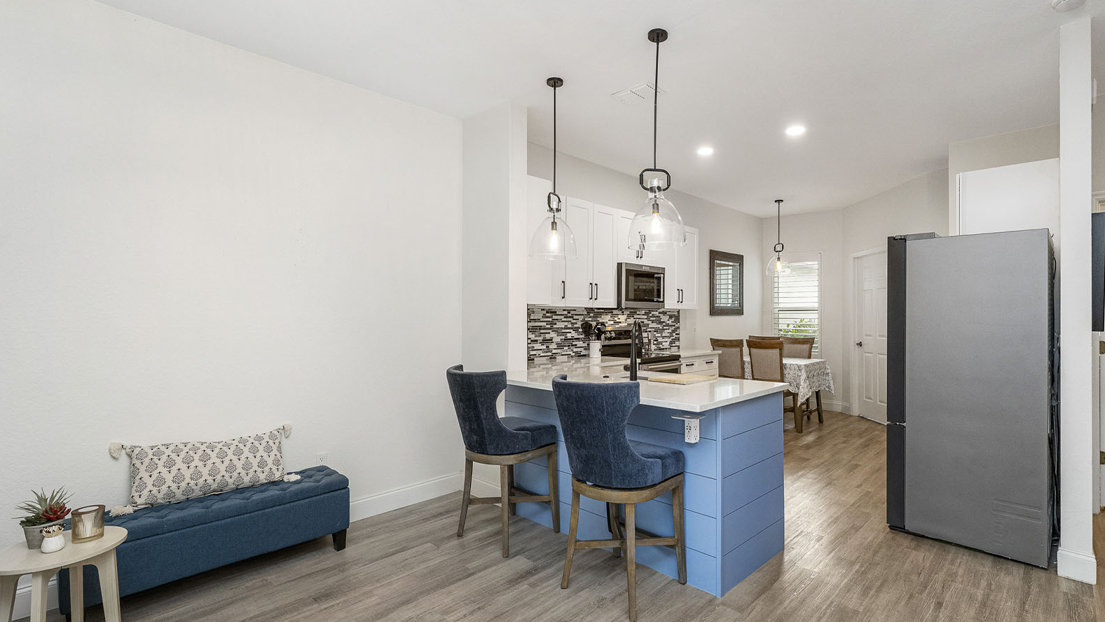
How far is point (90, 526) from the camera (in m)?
1.73
